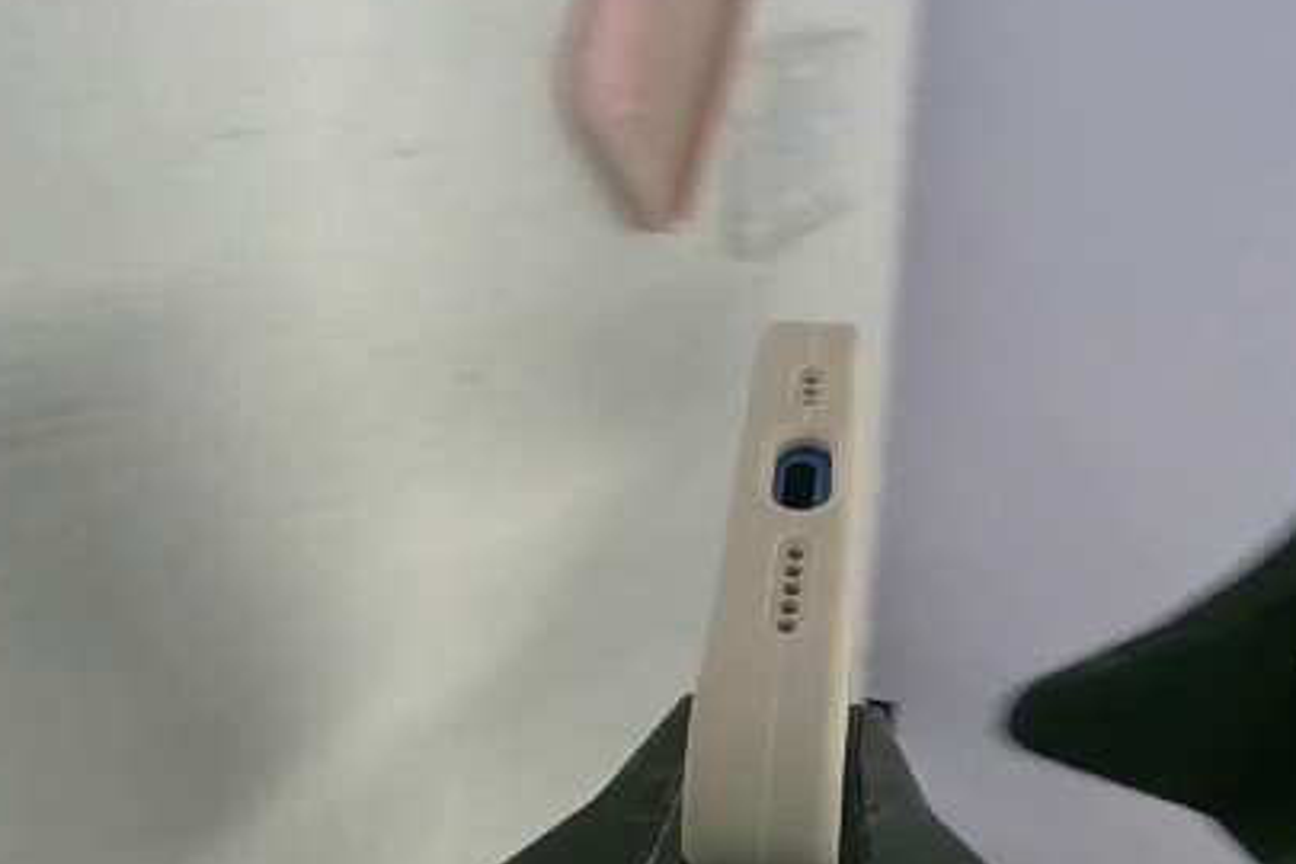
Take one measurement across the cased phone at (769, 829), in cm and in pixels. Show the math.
Actual size: about 1.2 cm
Opposite edges: (682, 827), (838, 831)
Size in the image = sqrt((838 - 682)^2 + (831 - 827)^2) = 156 px
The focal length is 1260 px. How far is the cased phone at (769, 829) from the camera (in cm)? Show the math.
Distance from the camera = focal length * actual size / size in the image = 1260 * 1.2 / 156 = 9.7 cm
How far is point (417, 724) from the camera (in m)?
0.301
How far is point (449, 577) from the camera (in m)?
0.305
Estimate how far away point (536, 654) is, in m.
0.355
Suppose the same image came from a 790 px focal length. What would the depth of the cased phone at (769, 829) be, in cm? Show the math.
Distance from the camera = focal length * actual size / size in the image = 790 * 1.2 / 156 = 6.1 cm
